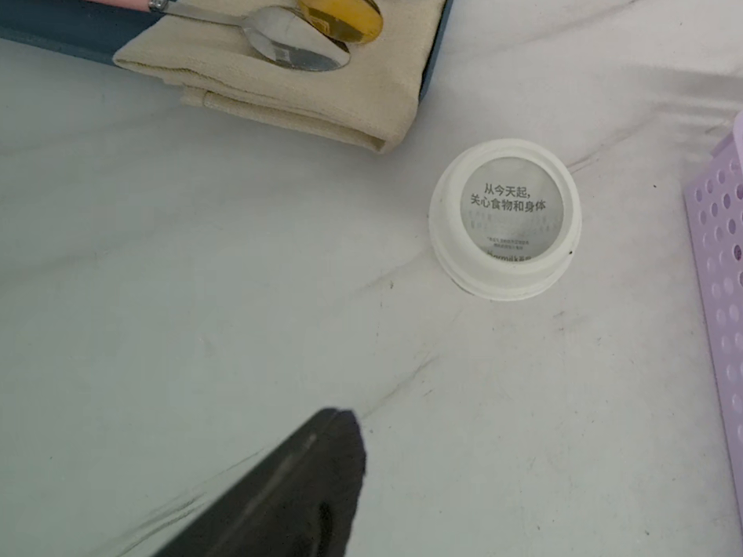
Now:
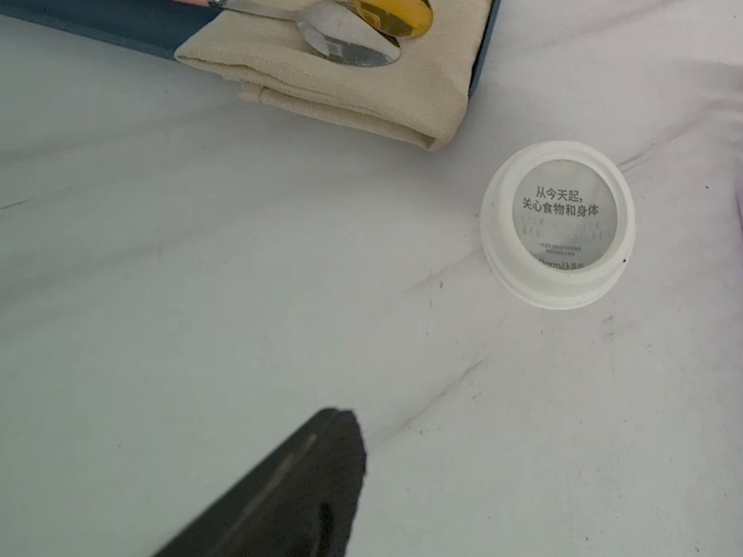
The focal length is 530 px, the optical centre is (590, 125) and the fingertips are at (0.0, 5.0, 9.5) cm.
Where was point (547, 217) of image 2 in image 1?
[495, 213]
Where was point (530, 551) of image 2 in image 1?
[483, 542]
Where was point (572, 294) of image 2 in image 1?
[520, 285]
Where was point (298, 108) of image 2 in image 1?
[243, 112]
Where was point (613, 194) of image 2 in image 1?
[559, 188]
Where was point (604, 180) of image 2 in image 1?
[550, 176]
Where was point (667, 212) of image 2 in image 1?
[616, 210]
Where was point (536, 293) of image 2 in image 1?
[484, 286]
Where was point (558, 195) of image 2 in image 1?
[506, 192]
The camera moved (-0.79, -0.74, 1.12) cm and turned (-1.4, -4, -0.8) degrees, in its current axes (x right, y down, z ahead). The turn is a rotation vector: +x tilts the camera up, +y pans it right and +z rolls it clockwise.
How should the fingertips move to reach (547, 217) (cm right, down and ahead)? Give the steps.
In image 1: (495, 213)
Lens distortion: small
Corrected for the turn = (495, 213) rotated by (1.4, 4, 0.8) degrees = (532, 198)
Disparity in y = 198 − 217 = -19 px
Pixels from centre = 198 − 125 = 73 px
Depth = (focal length × move down − pixels from centre × move ahead) / disparity = (530 × (-0.74) − 73 × 1.12) / (-19) = (-392.2 − 81.76) / (-19) = -473.96 / (-19) = 24.9 cm
Right of the camera ≈ -2.1 cm
Down from the camera ≈ 4.1 cm
Offset = (right, down, depth) − fingertips = (-2.1, 4.1, 24.9) − (0.0, 5.0, 9.5) = (-2.1, -0.9, 15.4) cm
Between the fingers? no
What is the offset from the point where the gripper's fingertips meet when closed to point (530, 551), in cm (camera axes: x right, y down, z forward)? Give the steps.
In image 1: (483, 542)
Lens distortion: small
Corrected for the turn = (483, 542) rotated by (1.4, 4, 0.8) degrees = (517, 516)
Disparity in y = 516 − 551 = -35 px
Pixels from centre = 516 − 125 = 391 px
Depth = (focal length × move down − pixels from centre × move ahead) / disparity = (530 × (-0.74) − 391 × 1.12) / (-35) = (-392.2 − 437.92) / (-35) = -830.12 / (-35) = 23.7 cm
Right of the camera ≈ -2.7 cm
Down from the camera ≈ 17.9 cm
Offset = (right, down, depth) − fingertips = (-2.7, 17.9, 23.7) − (0.0, 5.0, 9.5) = (-2.7, 12.9, 14.2) cm
Between the fingers? no
